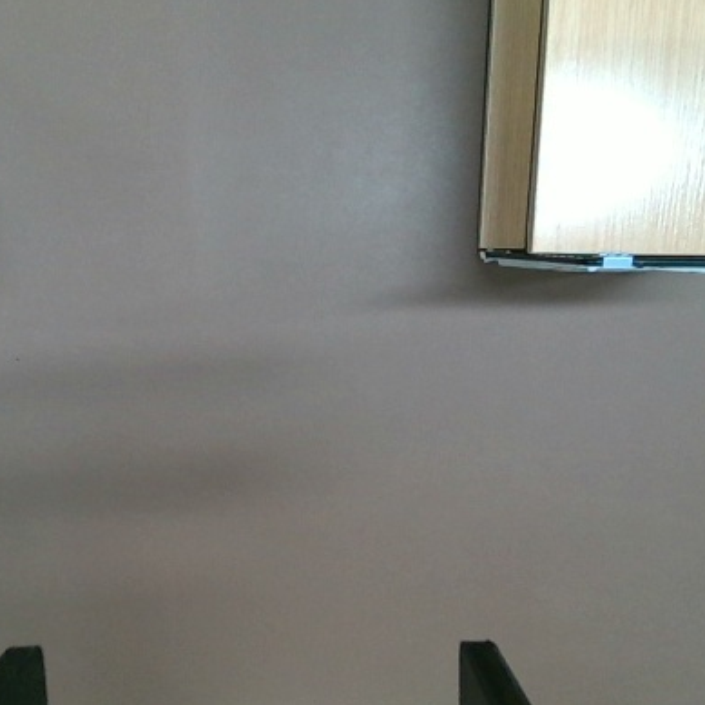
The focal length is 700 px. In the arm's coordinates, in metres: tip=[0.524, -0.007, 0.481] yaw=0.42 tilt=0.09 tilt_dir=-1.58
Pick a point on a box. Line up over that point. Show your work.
Box: at (649, 115)
Going straight down, the gripper lands at: (314, 343)
Offset right in the picture ≈ 0.222 m
Offset up in the picture ≈ 0.164 m
Picture right, in the arm's axes = (cos(yaw), sin(yaw)) = (cos(0.42), sin(0.42)) = (0.913, 0.408)
Picture up, in the arm's axes = (-sin(yaw), cos(yaw)) = (-0.408, 0.913)
Move = offset right × picture right + offset up × picture up = 0.222 × (0.913, 0.408) + 0.164 × (-0.408, 0.913) = (0.136, 0.240) m
Target = tip + move = (0.524, -0.007) + (0.136, 0.240) = (0.660, 0.233) m
Length of the move = √(0.136² + 0.240²) = 0.276 m
Already lined up (within 0.02 m)? 0.276 ≥ 0.02, so no
